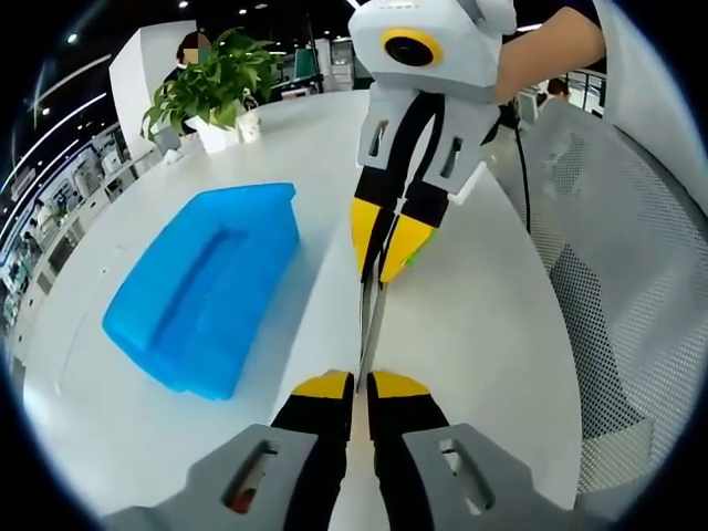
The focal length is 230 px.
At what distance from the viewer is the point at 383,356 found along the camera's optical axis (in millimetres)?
130

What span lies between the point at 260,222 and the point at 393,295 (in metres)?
0.103

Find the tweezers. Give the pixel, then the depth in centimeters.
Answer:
(367, 321), 14.8 centimeters

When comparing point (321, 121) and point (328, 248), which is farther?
point (321, 121)

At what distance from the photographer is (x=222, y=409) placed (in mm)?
107

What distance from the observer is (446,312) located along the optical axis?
147mm

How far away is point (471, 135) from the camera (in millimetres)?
103

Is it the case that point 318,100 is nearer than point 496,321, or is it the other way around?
point 496,321

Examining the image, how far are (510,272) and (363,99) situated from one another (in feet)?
3.560

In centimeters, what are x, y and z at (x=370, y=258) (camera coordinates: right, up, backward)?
(0.8, 0.6, -15.4)

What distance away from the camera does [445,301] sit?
153mm

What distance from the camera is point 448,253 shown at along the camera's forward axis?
18.3 centimetres

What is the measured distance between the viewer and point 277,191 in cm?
17.6

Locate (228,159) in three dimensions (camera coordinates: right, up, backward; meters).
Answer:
(-0.288, 0.238, -0.422)

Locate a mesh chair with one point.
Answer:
(597, 278)

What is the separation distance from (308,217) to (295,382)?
6.36 inches

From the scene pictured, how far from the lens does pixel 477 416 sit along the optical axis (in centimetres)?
9.8

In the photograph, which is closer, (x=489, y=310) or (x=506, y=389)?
(x=506, y=389)

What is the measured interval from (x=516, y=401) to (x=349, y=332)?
0.117 meters
